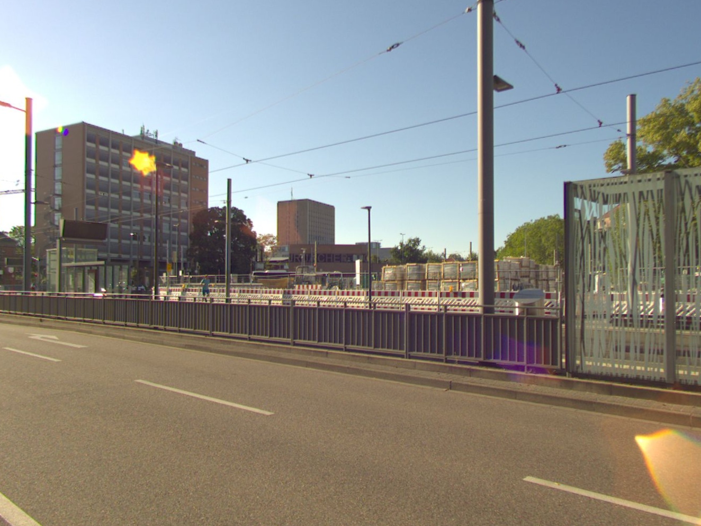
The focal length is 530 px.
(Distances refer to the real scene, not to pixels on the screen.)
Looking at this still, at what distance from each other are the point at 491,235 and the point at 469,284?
1637 cm

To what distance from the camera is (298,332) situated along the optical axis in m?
10.8

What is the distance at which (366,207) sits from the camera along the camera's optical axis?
22794 millimetres

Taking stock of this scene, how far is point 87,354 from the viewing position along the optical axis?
1110cm

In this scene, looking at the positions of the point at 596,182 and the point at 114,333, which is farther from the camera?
the point at 114,333

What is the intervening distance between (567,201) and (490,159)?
1.43 metres

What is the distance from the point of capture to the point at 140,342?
1360 centimetres

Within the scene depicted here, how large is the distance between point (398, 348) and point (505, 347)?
194cm

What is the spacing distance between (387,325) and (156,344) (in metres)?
6.69

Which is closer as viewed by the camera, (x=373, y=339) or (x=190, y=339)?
(x=373, y=339)

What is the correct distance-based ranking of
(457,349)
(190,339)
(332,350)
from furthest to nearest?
(190,339), (332,350), (457,349)

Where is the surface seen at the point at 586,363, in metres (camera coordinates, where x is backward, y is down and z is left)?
(-8.42, 1.52, -3.68)

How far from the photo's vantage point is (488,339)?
325 inches

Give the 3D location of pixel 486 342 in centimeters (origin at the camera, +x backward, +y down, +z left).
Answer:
(-830, 121, -210)

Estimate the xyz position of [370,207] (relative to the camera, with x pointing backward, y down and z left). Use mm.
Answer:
(-23016, -2311, -849)

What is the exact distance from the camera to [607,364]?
287 inches

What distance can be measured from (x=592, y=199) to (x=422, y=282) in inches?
773

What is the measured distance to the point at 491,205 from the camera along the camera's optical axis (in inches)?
333

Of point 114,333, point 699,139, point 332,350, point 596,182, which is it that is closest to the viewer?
point 596,182

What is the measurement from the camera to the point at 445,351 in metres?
8.71

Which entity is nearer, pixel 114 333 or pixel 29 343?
pixel 29 343

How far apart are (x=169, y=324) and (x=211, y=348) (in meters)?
2.86

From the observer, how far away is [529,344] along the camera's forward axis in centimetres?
787
